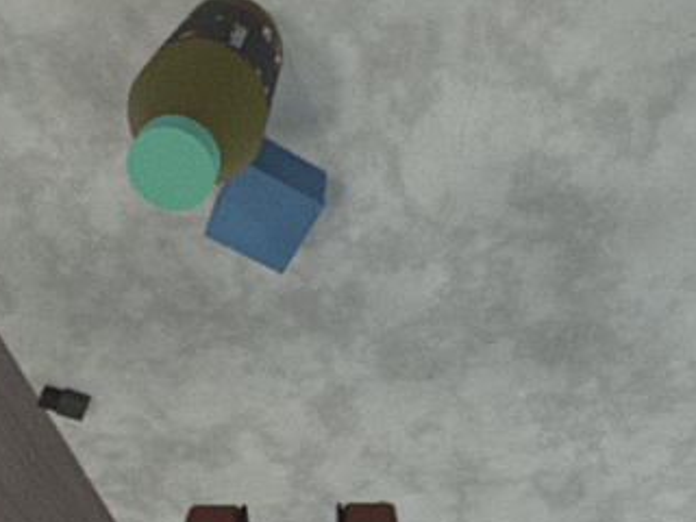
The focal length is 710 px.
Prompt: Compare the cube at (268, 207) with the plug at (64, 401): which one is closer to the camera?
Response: The cube.

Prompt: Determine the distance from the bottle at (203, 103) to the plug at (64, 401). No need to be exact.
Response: roughly 13 in

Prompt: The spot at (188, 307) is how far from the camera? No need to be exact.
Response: I'd estimate 19 in.

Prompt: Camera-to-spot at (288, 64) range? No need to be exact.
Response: Close to 16 in.

